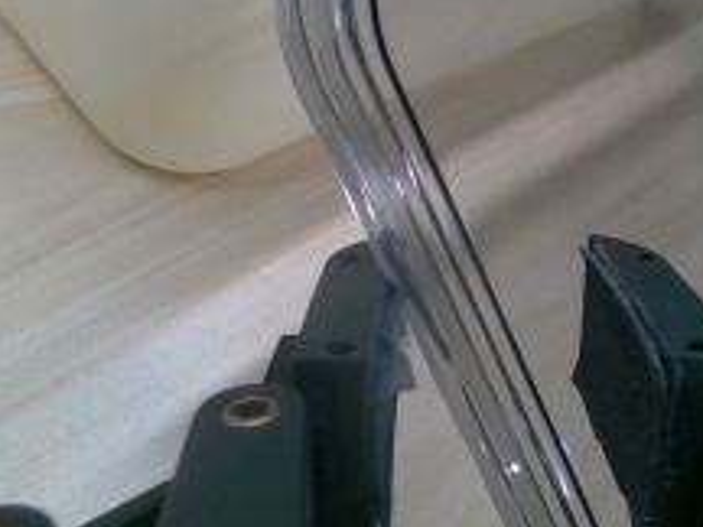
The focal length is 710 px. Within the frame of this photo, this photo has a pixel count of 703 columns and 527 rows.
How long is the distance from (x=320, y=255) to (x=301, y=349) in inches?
4.29

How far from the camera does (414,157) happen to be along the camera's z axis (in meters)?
0.09

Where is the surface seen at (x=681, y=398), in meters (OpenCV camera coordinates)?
(0.035, 0.014, 0.071)

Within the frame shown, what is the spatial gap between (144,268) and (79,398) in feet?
0.11

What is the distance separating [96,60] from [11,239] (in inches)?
1.73

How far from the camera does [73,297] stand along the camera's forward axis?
0.16 m

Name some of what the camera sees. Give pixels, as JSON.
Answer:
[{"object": "clear rectangular plastic lid", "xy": [646, 105]}]

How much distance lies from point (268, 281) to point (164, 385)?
0.04 meters

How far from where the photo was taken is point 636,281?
0.288 ft

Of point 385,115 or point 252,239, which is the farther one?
point 252,239

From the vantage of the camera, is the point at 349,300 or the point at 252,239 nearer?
the point at 349,300

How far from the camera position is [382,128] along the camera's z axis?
0.08 metres

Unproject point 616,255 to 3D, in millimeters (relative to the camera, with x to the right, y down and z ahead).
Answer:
(37, -1, 95)

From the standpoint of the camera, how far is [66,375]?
152 mm

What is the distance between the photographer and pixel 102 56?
0.16 m

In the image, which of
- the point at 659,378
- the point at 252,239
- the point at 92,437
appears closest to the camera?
the point at 659,378

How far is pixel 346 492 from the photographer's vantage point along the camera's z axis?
0.08m

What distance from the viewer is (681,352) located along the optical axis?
72 millimetres
